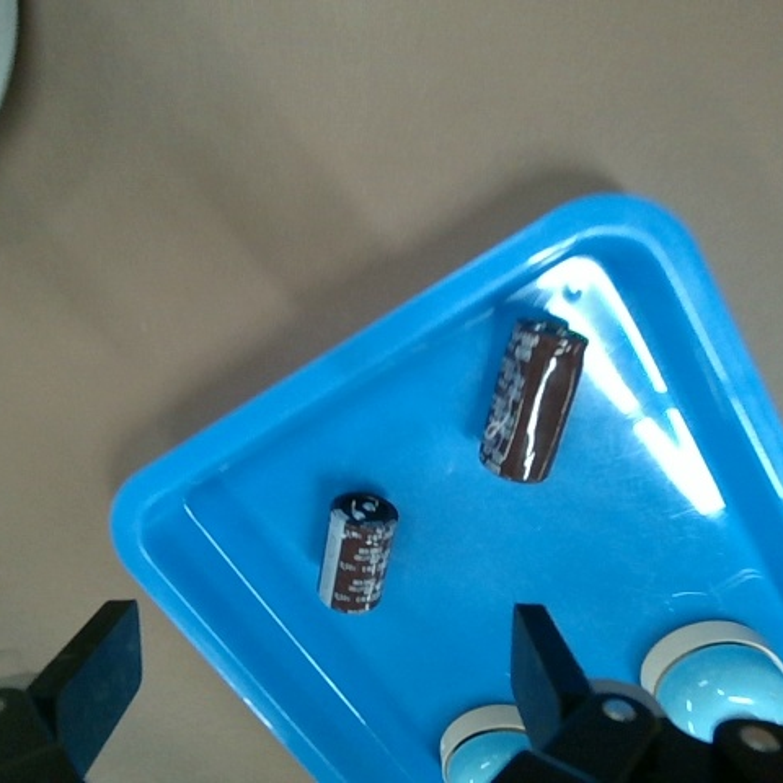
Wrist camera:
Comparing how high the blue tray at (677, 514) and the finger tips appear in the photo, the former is higher.
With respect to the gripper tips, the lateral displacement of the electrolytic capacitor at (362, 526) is 1 cm right.
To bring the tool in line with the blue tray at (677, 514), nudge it right.
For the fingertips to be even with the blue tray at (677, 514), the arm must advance 12 cm.
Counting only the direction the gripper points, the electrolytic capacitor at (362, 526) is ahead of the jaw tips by 10 cm.
